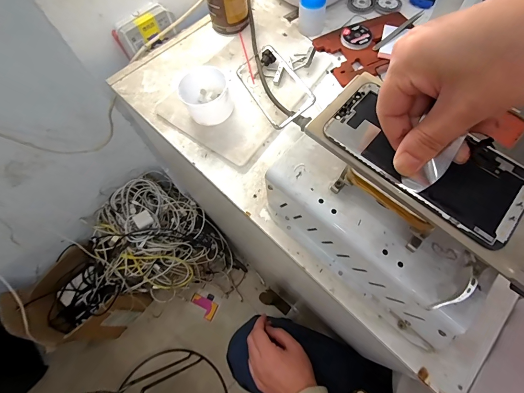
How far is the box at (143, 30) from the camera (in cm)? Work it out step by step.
Edges: (121, 46), (166, 8)
Physical span ~ 9.7 cm
Span in the image = sqrt((166 - 121)**2 + (46 - 8)**2) = 59 px
Focal length ~ 300 px
Depth = focal length * physical span / span in the image = 300 * 9.7 / 59 = 49.3 cm
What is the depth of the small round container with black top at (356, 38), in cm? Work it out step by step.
Edges: (340, 37), (372, 37)
Physical span ~ 5.3 cm
Span in the image = 372 - 340 = 32 px
Depth = focal length * physical span / span in the image = 300 * 5.3 / 32 = 49.7 cm
